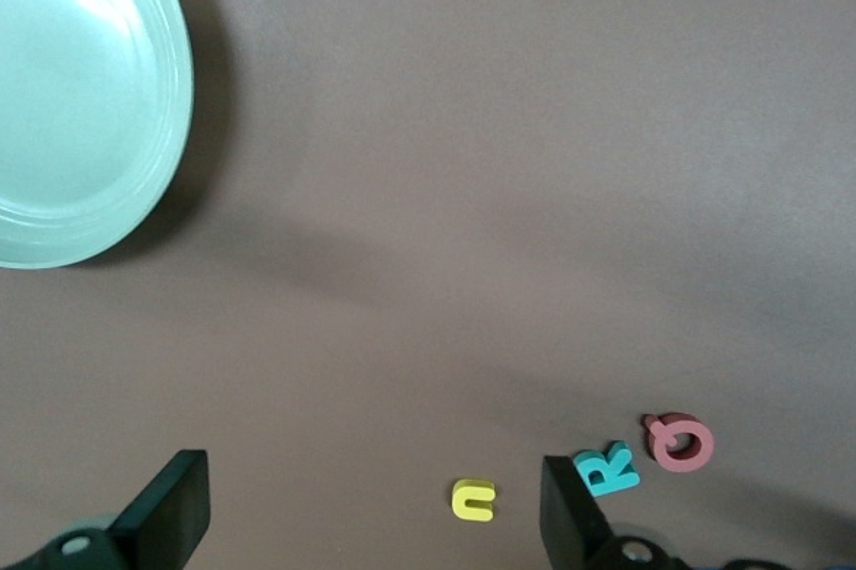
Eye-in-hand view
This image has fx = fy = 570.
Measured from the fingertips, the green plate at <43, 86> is 0.266 m away.
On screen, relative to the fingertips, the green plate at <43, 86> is higher.
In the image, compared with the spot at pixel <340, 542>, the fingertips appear higher.
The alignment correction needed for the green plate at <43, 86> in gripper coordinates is 0.178 m left and 0.144 m up.
